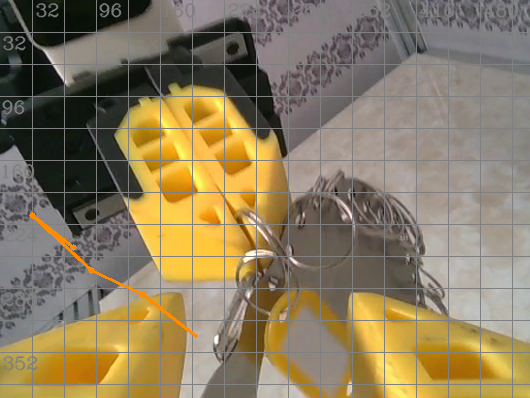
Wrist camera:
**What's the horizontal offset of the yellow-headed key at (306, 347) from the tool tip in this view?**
0.011 meters right

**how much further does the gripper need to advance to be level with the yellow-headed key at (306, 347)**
roughly 0.019 meters

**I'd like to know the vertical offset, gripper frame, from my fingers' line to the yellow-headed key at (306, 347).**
0.032 meters down

